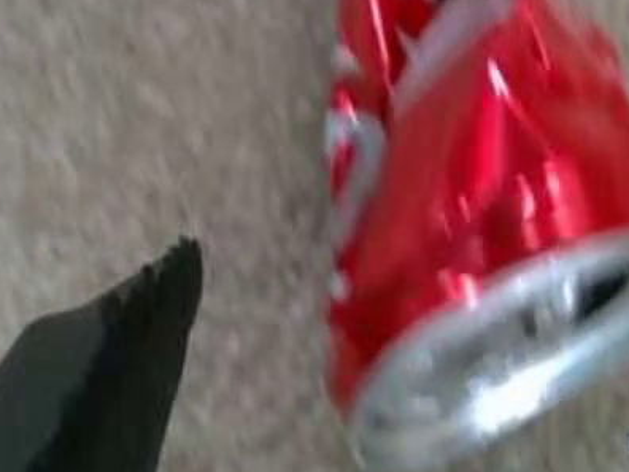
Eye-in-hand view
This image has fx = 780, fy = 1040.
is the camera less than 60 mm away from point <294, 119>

no

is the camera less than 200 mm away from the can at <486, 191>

yes

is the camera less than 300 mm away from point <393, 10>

yes

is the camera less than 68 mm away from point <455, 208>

no

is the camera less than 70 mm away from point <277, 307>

no

